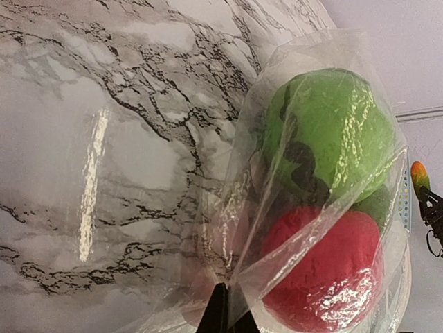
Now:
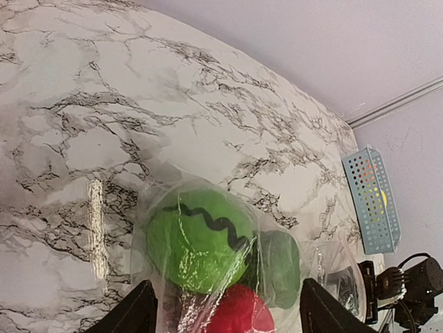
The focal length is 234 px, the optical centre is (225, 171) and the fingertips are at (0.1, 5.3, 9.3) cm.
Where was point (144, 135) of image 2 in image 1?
[254, 22]
